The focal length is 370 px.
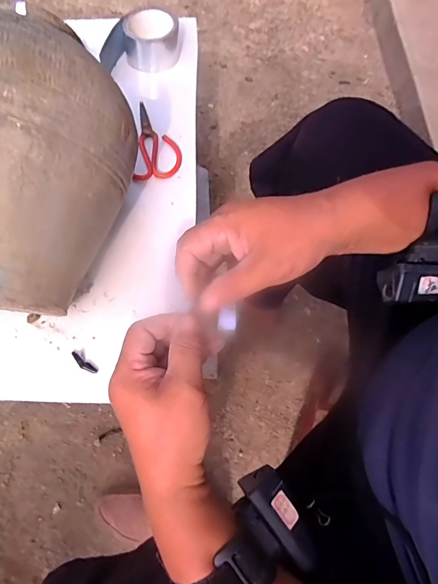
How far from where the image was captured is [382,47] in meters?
1.249

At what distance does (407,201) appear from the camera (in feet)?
0.960

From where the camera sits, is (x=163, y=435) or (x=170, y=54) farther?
(x=170, y=54)

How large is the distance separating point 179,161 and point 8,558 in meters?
0.769

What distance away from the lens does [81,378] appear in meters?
0.415

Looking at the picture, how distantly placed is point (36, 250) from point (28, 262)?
0.013m

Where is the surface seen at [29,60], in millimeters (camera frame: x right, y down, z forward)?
(-161, -190, 299)

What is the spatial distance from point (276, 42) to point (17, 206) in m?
1.254

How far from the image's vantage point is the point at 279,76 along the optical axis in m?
1.205

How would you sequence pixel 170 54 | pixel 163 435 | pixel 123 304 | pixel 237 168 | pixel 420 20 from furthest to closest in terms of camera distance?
pixel 420 20 → pixel 237 168 → pixel 170 54 → pixel 123 304 → pixel 163 435

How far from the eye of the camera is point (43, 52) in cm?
30.8

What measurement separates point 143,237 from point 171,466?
1.152 feet

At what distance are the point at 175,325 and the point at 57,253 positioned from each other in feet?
0.511

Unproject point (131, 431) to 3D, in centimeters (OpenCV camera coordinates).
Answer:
(-6.5, 10.1, 24.7)

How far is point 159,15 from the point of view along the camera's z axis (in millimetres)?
633

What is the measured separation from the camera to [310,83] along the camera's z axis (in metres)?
1.188

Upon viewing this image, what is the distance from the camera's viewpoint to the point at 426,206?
294mm

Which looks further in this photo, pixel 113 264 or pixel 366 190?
pixel 113 264

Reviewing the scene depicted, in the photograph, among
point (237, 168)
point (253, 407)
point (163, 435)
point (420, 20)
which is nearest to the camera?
point (163, 435)

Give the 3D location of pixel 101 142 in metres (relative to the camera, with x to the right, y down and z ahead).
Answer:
(-0.117, -0.141, 0.350)

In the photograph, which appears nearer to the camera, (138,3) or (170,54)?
(170,54)

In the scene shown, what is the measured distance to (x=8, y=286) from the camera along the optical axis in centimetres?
31.6

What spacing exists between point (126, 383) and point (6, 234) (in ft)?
0.590
